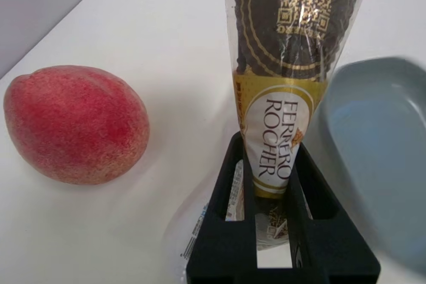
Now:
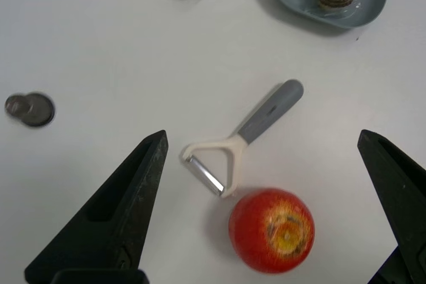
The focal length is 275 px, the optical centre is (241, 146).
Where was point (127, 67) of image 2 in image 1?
out of view
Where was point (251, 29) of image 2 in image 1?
out of view
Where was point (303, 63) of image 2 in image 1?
out of view
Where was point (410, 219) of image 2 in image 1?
on the gripper
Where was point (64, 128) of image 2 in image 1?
out of view
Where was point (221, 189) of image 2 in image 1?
out of view
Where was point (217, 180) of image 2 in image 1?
out of view
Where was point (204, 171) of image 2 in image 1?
out of view
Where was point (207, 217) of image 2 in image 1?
out of view
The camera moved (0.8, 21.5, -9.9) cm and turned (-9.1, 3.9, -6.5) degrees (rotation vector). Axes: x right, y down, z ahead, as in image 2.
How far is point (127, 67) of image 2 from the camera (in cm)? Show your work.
In image 1: out of view, so can't triangulate
Depth ≈ 28.8 cm
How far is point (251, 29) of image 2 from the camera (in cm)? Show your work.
In image 1: out of view, so can't triangulate
Depth ≈ 30.4 cm
